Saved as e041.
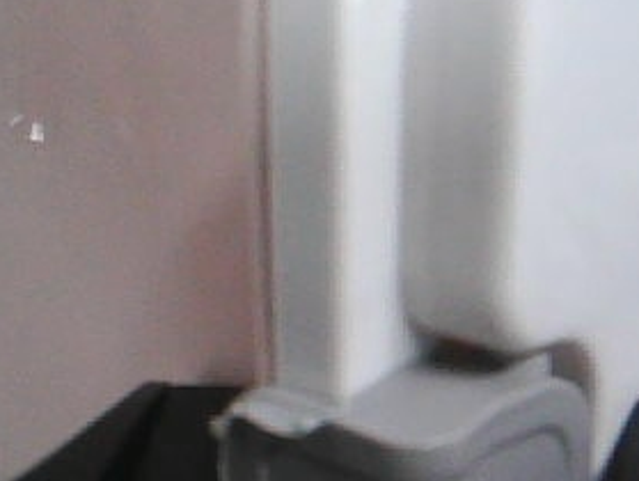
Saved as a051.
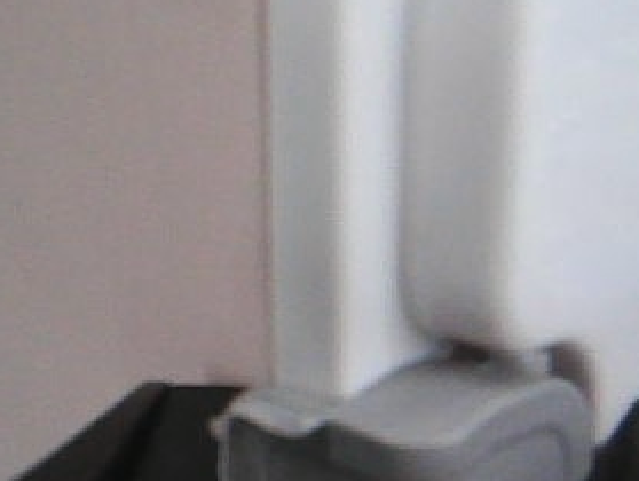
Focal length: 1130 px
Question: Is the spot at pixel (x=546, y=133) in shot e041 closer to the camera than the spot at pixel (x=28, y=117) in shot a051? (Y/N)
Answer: Y

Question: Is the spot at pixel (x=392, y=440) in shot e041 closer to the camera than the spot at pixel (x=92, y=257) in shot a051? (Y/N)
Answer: Y

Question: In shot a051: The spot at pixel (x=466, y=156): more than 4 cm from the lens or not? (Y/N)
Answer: Y

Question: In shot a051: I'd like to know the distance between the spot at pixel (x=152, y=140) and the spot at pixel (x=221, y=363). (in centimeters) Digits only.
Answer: 2.3

